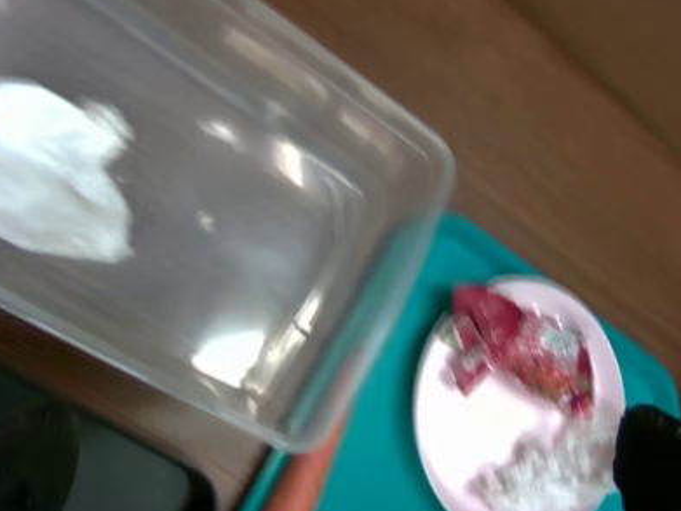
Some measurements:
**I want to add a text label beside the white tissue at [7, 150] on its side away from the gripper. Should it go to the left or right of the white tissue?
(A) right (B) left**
(B)

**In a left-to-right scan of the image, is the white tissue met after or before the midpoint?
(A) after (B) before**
(B)

